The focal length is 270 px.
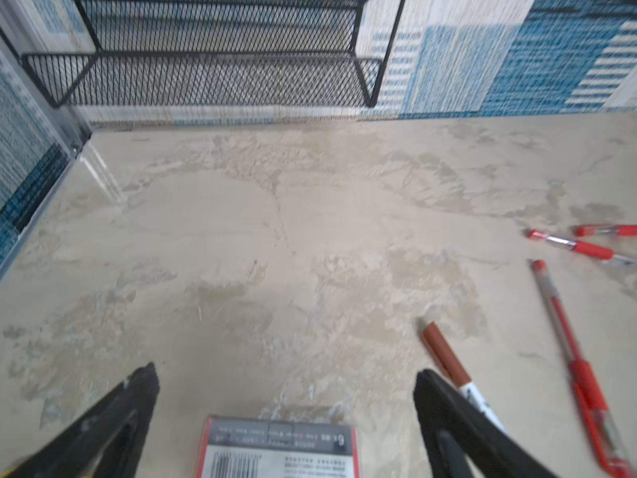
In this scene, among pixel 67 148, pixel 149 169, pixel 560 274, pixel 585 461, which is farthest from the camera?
pixel 67 148

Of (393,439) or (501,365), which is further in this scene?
(501,365)

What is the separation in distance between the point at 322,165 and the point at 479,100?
29.2 centimetres

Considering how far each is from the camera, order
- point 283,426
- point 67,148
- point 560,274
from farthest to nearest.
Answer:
point 67,148
point 560,274
point 283,426

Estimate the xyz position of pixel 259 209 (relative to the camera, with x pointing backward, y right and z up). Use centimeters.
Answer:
(-28.0, -6.5, 2.9)

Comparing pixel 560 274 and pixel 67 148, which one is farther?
pixel 67 148

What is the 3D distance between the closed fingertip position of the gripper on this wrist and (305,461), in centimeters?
8.8

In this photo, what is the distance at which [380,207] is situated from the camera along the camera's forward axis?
298 mm

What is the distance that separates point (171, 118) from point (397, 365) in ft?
1.299

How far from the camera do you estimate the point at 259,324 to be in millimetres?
209

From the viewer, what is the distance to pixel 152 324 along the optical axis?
20.0 centimetres

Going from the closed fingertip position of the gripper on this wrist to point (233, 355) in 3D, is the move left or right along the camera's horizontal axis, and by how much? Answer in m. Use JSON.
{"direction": "left", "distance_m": 0.052}

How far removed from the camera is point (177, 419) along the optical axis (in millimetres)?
168

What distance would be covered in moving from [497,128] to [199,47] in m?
0.419

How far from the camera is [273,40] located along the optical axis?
12.78 inches

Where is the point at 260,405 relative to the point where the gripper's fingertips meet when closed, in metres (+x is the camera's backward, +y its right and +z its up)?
(-0.083, -0.028, -0.056)

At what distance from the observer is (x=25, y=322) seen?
189 millimetres

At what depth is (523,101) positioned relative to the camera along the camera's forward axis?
0.458 meters

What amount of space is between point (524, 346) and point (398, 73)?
0.345 meters

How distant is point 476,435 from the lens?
7.2cm

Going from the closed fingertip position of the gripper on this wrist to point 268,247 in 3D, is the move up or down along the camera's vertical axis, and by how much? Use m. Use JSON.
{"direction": "up", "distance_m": 0.041}

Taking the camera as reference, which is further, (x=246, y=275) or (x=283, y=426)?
(x=246, y=275)

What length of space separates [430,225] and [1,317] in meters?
0.390

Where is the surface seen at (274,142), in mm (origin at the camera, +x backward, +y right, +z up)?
(-353, -61, 121)

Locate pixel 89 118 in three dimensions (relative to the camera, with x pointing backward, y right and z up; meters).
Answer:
(-0.340, -0.326, 0.161)

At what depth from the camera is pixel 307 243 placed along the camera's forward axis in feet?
0.855

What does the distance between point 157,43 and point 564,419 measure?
19.73 inches
